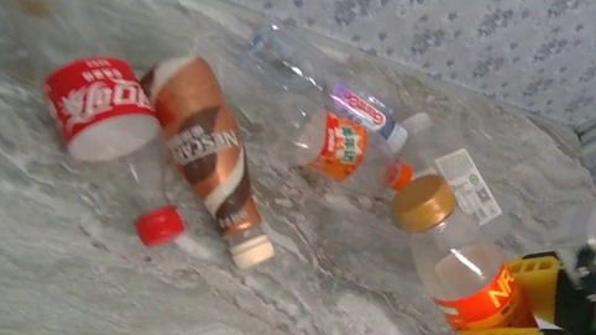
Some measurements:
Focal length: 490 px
Q1. Sorting the red cap located at <161, 225> and the orange NFC bottle located at <463, 271> by pixel x in ascending order, which comes first, the red cap located at <161, 225> or the orange NFC bottle located at <463, 271>?
A1. The red cap

Q2. If the orange NFC bottle located at <463, 271> rolls and bumps the red cap located at <161, 225>, does the red cap located at <161, 225> get pushed left or right as the camera sees it?
A2. Left

